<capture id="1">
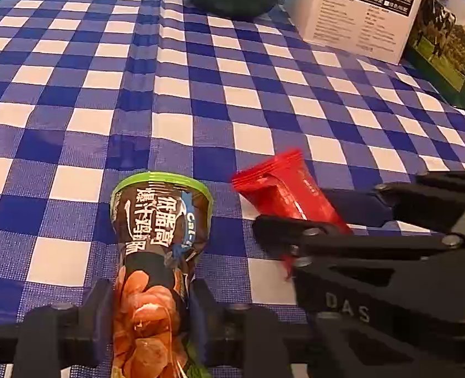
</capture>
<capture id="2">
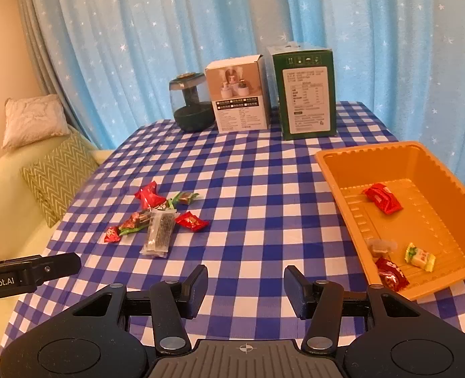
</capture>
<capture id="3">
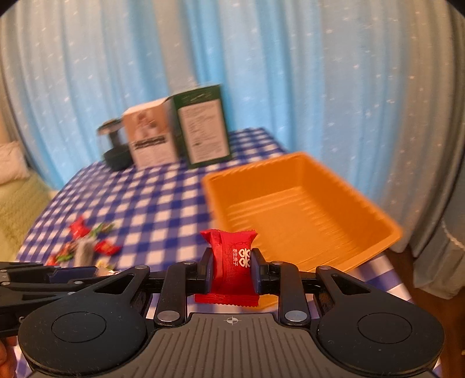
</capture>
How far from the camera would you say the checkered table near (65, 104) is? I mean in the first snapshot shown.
26.5 centimeters
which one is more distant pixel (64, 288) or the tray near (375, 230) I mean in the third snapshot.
the tray near (375, 230)
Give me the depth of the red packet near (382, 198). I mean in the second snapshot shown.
33.2 centimeters
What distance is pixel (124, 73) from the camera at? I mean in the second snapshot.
101.4 centimeters
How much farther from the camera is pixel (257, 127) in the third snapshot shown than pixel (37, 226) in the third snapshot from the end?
61.0 centimeters
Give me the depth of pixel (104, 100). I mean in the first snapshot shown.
27.8 centimeters
